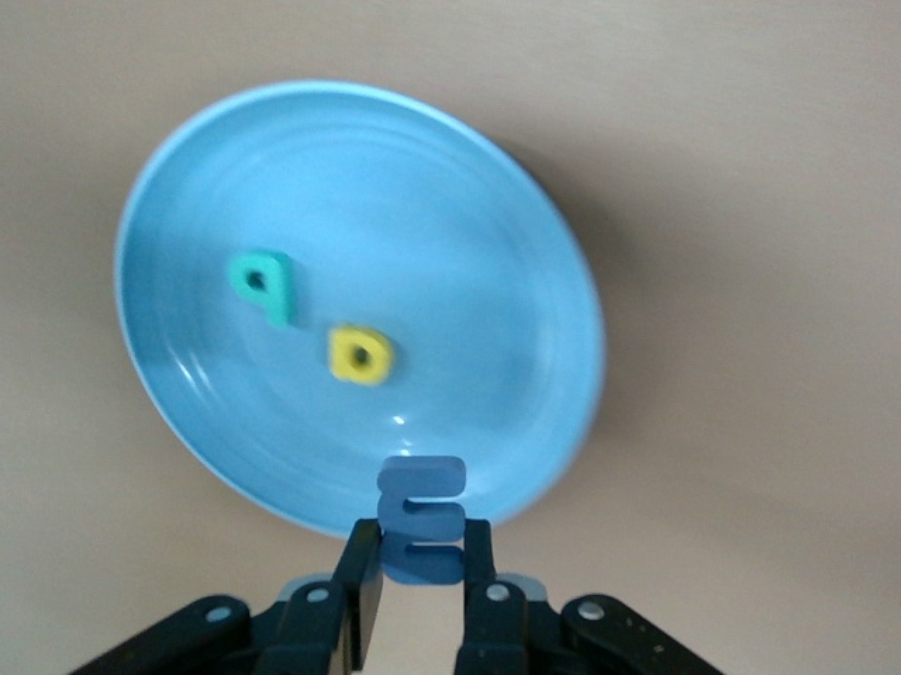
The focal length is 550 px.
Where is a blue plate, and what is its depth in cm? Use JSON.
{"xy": [414, 235], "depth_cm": 21.5}
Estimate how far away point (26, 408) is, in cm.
29.1
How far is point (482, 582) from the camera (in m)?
0.123
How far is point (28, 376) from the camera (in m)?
0.281
